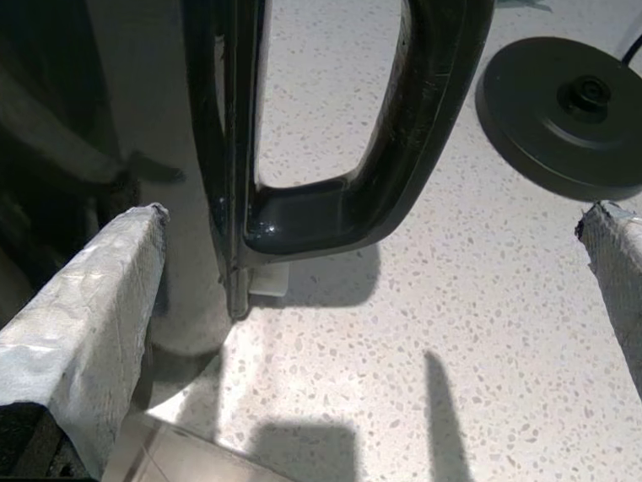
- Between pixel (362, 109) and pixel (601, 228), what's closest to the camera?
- The nearer one is pixel (601, 228).
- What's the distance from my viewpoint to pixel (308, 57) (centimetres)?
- It's about 38.0 cm away.
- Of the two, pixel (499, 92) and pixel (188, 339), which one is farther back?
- Looks like pixel (499, 92).
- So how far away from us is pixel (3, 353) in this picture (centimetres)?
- The camera is 8.2 cm from pixel (3, 353).
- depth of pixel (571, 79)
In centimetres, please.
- I'd estimate 39.0 cm.
